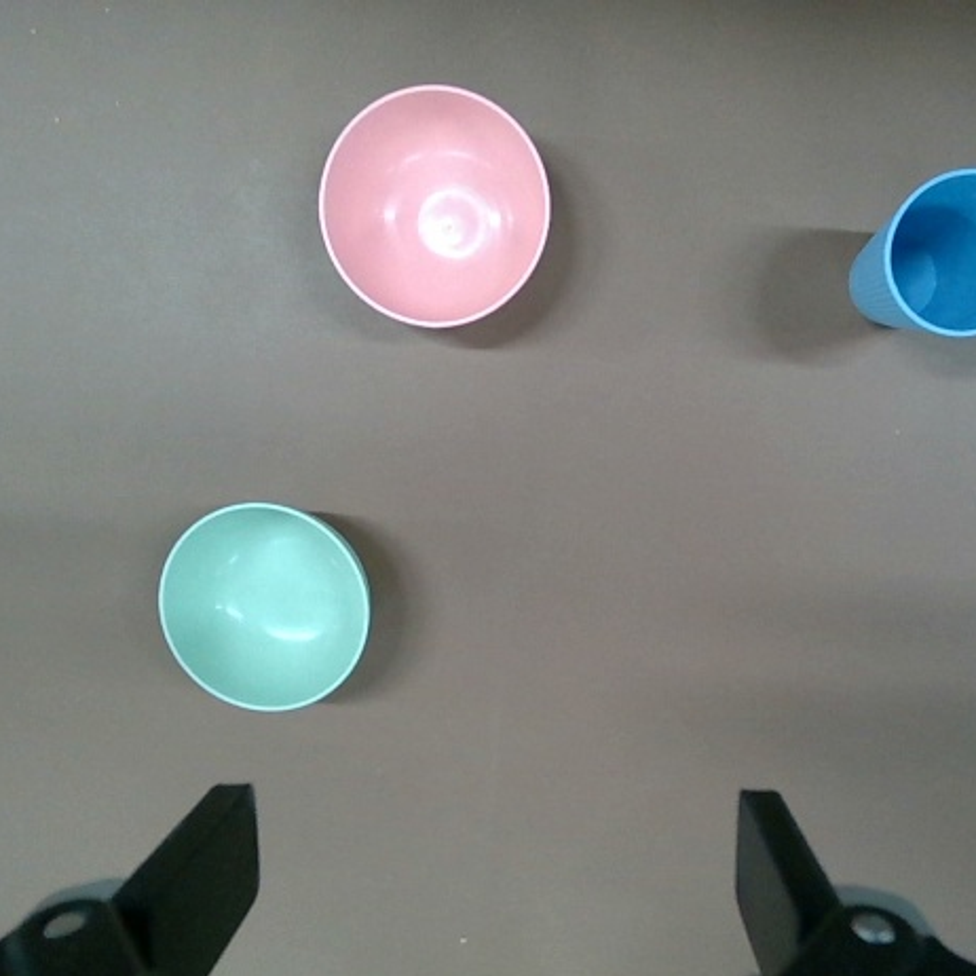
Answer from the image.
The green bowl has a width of 0.13 metres.
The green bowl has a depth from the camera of 0.56 metres.
